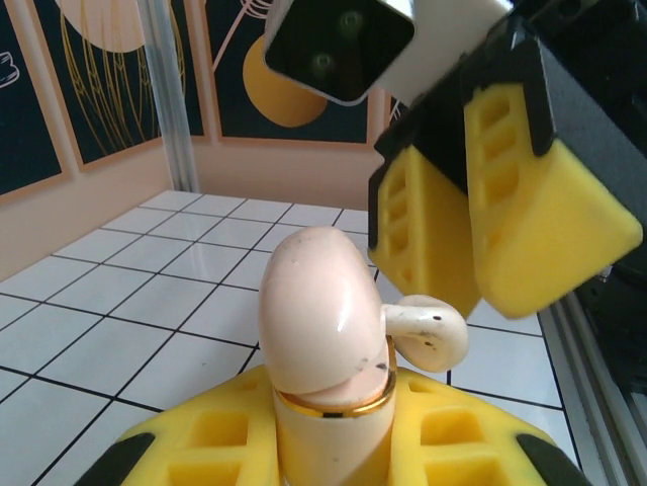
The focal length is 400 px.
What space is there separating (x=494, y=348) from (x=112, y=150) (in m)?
0.691

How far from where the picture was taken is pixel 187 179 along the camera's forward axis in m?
0.890

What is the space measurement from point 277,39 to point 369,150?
0.645 metres

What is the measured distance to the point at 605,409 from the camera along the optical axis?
1.174 feet

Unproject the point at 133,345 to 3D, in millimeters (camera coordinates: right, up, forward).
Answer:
(-205, -110, 435)

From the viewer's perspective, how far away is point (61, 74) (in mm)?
602

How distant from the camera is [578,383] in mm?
382

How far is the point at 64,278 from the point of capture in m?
0.558

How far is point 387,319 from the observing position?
72mm

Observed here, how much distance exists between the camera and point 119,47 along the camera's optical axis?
0.702 m

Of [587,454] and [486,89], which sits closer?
[486,89]

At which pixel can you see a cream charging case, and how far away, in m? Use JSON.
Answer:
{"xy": [314, 324], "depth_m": 0.060}

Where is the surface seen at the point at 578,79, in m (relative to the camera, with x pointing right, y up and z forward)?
(0.082, 0.053, 0.126)

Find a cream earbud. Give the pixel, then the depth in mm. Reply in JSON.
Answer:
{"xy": [430, 328], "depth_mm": 76}

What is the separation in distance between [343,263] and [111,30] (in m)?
0.804

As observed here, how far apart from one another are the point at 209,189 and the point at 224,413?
884 millimetres

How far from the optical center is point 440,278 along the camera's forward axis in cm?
11.6

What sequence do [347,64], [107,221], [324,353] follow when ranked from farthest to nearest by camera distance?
[107,221], [347,64], [324,353]

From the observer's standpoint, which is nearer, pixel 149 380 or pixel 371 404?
pixel 371 404
